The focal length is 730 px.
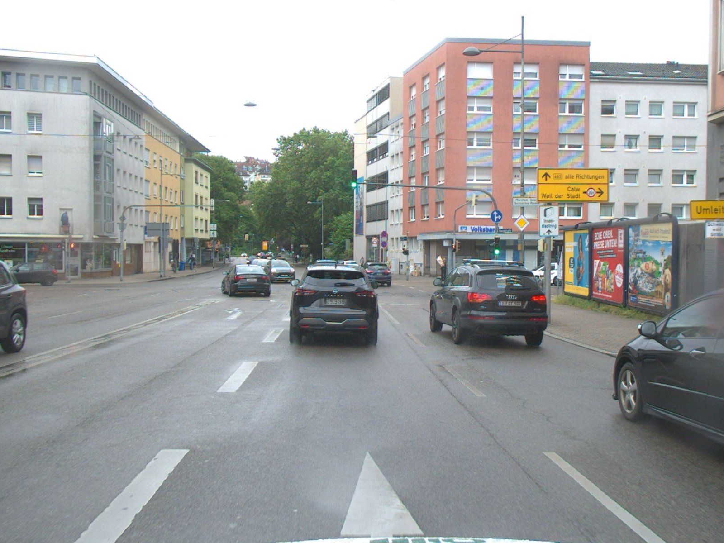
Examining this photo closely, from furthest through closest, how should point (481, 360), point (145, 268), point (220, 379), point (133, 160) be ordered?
point (145, 268)
point (133, 160)
point (481, 360)
point (220, 379)

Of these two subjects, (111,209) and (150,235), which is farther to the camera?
(150,235)

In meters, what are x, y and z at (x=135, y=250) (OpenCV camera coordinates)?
(-21.02, -1.82, 68.68)

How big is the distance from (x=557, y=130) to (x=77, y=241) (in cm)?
3909

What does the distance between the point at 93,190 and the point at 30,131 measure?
5868 mm

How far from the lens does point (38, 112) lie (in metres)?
54.0

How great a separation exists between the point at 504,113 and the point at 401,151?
1571cm

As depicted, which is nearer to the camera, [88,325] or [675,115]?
[88,325]

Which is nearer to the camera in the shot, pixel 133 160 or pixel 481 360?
pixel 481 360

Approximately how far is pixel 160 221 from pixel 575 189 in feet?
206

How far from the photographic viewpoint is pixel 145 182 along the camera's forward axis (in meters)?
71.4

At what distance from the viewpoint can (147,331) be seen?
17419 mm

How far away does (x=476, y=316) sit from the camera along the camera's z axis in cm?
1491

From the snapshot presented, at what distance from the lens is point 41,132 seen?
54.8 m

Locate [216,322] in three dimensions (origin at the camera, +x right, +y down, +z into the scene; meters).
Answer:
(-3.93, 1.31, 20.01)

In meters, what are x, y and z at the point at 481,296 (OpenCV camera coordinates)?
(2.49, 0.49, 15.11)

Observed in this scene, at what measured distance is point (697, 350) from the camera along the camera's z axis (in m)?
6.53

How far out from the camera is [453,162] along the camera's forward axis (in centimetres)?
6048

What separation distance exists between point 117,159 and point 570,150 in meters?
38.1

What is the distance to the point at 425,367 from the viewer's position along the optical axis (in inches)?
461

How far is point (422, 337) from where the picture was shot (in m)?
17.4

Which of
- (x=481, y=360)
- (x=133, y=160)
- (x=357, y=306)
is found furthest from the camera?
(x=133, y=160)

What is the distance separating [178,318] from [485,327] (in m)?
9.77
